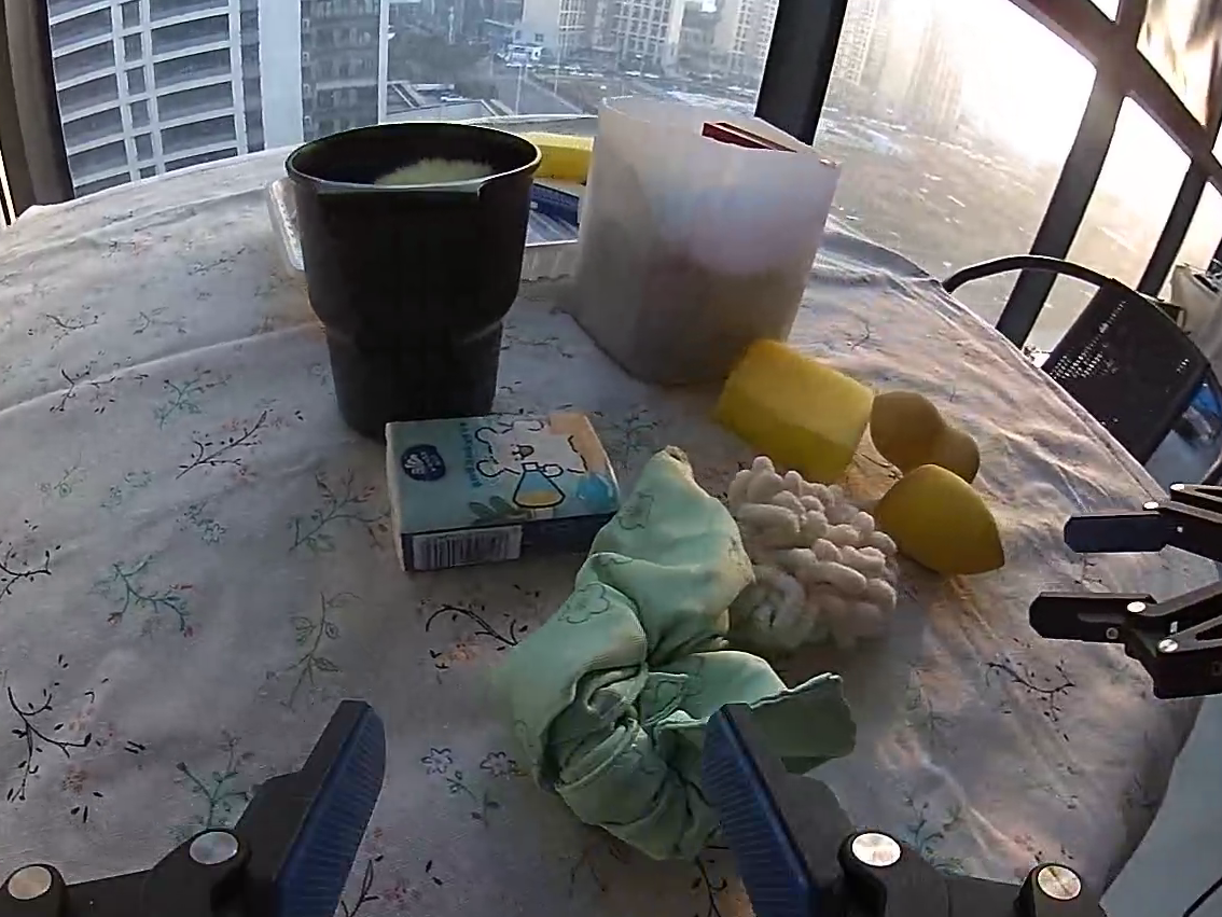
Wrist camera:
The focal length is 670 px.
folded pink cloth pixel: can't see any folded pink cloth
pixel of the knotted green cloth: <643, 679>
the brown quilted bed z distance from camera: not in the image
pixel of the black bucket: <407, 268>
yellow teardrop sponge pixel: <940, 517>
